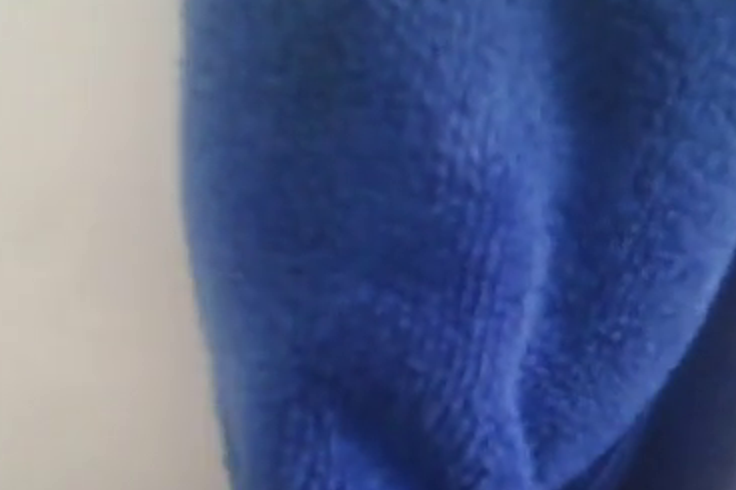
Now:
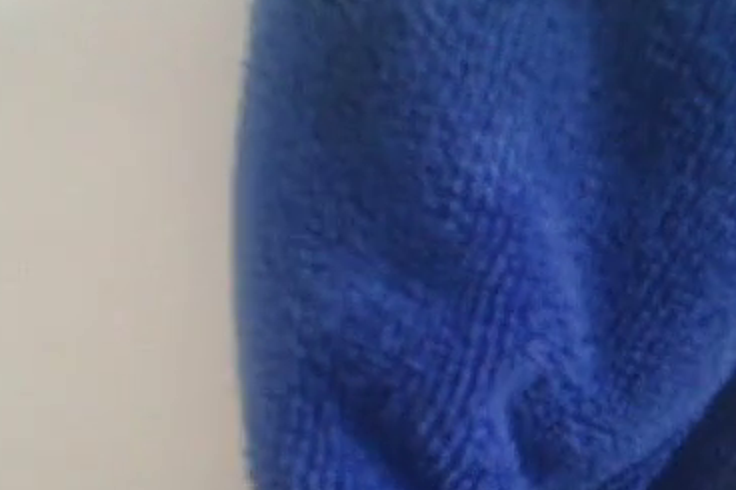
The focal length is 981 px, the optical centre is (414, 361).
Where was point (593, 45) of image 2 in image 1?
moved
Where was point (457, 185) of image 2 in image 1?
moved
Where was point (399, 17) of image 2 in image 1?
moved
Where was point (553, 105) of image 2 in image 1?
moved
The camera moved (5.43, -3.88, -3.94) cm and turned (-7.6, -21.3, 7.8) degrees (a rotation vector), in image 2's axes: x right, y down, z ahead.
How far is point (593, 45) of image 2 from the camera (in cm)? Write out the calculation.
Same point in image 1: it moved, so can't triangulate
Depth by eye ≈ 10.2 cm
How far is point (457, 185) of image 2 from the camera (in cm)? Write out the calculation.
Same point in image 1: it moved, so can't triangulate
Depth by eye ≈ 9.5 cm
